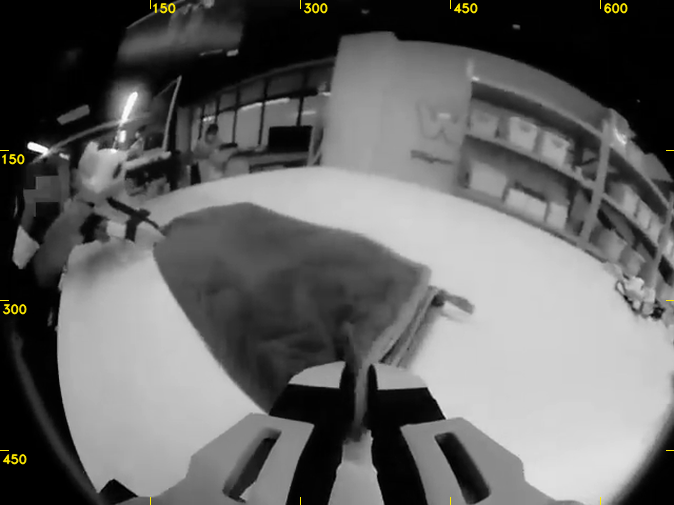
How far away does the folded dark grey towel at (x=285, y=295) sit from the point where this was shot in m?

0.163

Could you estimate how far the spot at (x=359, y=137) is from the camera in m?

2.499

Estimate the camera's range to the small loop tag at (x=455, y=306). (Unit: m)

0.196

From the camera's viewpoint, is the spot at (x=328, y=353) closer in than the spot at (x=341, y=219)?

Yes

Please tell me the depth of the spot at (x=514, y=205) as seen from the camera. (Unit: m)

1.760

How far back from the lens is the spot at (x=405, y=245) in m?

0.330

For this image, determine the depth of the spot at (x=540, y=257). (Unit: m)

0.405

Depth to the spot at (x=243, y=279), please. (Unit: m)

0.174

